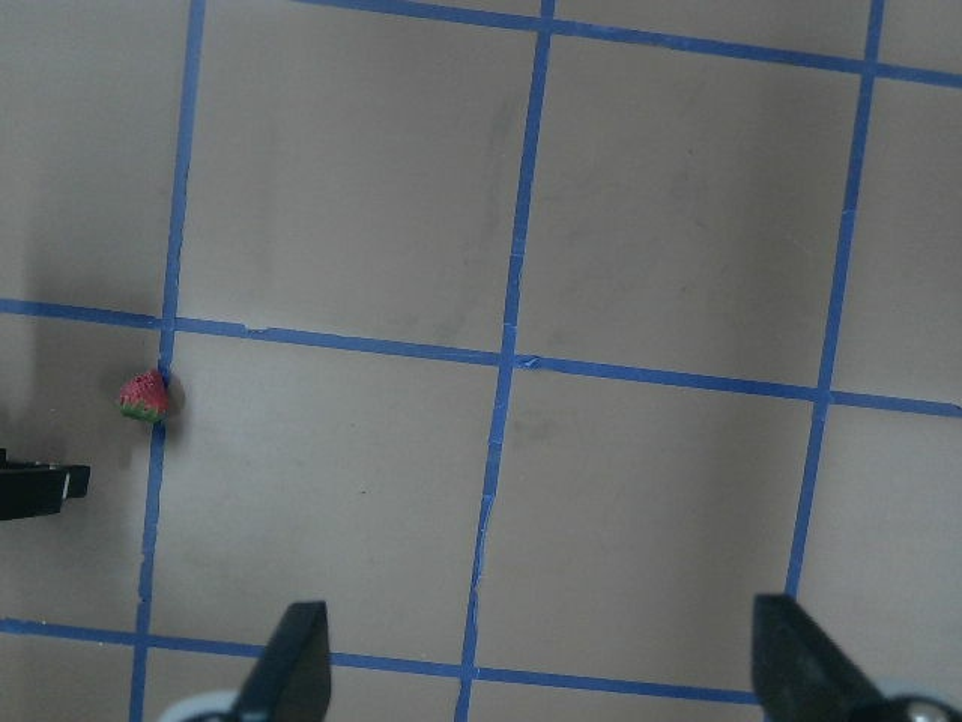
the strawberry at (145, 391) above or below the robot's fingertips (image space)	Above
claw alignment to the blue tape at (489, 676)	Left by 0.01m and down by 0.21m
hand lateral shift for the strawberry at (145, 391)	Left by 0.25m
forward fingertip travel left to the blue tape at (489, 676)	0.34m
